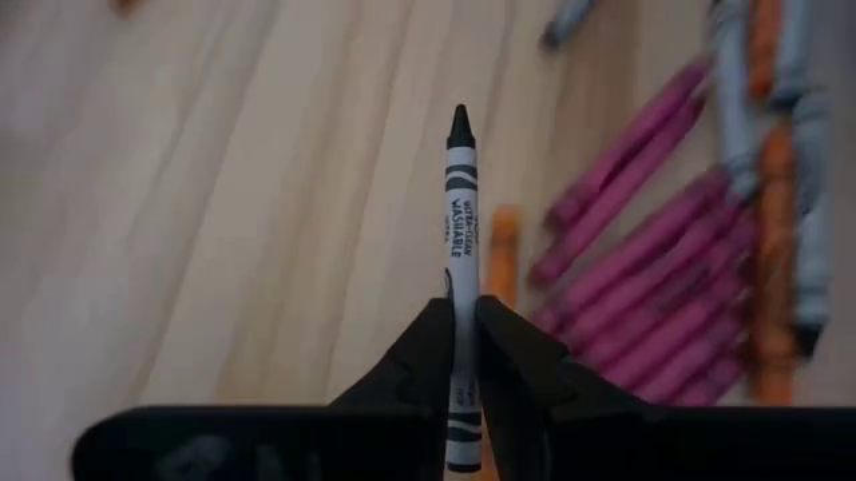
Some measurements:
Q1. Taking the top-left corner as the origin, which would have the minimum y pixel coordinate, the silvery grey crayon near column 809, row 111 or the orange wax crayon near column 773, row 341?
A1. the silvery grey crayon

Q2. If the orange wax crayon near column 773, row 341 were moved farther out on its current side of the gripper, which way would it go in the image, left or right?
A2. right

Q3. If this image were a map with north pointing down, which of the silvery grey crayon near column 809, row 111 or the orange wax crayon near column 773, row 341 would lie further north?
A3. the orange wax crayon

